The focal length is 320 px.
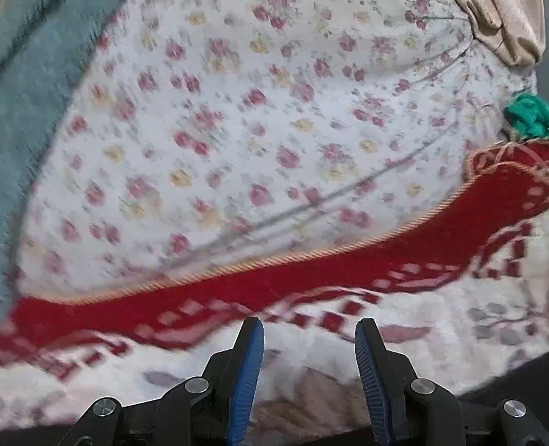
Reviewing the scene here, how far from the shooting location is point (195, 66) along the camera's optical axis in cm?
40.4

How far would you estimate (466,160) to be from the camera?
460 millimetres

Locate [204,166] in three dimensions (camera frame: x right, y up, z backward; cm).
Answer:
(-9.1, 7.4, -39.9)

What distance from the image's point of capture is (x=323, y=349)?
0.256m

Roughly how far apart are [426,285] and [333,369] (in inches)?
6.75

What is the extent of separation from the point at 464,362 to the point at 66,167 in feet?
1.706

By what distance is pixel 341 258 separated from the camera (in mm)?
413

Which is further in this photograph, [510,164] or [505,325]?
[510,164]

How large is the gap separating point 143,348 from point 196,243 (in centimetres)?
15.2

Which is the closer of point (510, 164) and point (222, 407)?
point (222, 407)

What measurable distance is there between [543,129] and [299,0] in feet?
1.772

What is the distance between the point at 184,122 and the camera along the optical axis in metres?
0.406

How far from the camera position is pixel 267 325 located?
0.953ft

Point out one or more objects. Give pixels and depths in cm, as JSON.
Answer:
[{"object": "red-and-cream floral blanket", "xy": [415, 277], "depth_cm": 35.8}]

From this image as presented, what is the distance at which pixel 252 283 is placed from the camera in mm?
372

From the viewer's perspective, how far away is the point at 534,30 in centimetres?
43.3

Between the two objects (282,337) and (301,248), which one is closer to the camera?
(282,337)

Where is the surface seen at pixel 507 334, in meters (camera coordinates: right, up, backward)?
(0.230, -0.106, -0.236)
